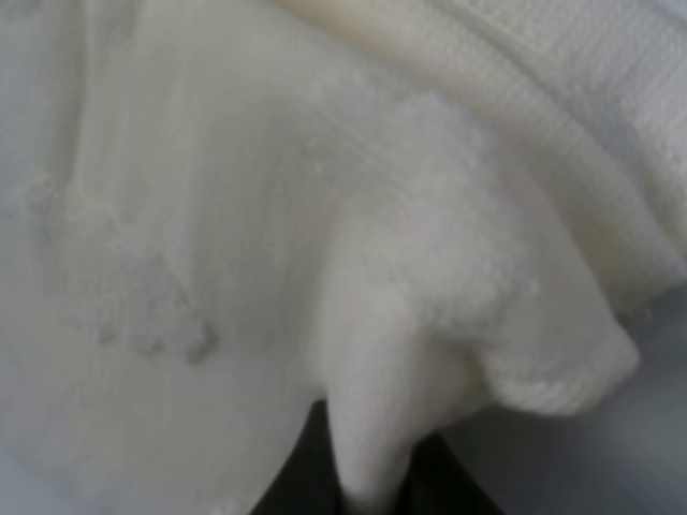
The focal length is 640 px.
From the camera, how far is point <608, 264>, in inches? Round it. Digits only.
4
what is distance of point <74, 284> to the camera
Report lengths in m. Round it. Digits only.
0.12
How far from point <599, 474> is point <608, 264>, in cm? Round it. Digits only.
4
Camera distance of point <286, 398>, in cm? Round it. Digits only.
12
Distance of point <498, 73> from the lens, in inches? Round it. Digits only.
3
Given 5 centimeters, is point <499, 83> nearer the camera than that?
No.
